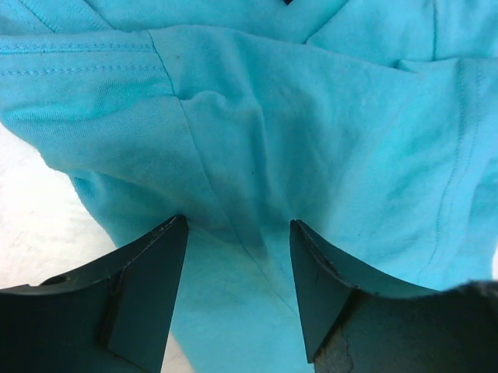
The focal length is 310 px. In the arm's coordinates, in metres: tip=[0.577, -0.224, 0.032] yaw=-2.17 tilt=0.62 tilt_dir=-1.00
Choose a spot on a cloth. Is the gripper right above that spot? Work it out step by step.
Cloth: pixel (244, 116)
Where the gripper would land: (235, 221)
Offset right in the picture ≈ 0.005 m
Offset up in the picture ≈ 0.052 m
Picture right, in the arm's axes = (cos(yaw), sin(yaw)) = (cos(-2.17), sin(-2.17)) = (-0.564, -0.826)
Picture up, in the arm's axes = (-sin(yaw), cos(yaw)) = (0.826, -0.564)
Move = offset right × picture right + offset up × picture up = 0.005 × (-0.564, -0.826) + 0.052 × (0.826, -0.564) = (0.040, -0.033) m
Target = tip + move = (0.577, -0.224) + (0.040, -0.033) = (0.617, -0.257) m
Length of the move = √(0.040² + (-0.033)²) = 0.052 m
Lined up (within 0.02 m)? 0.052 ≥ 0.02, so no
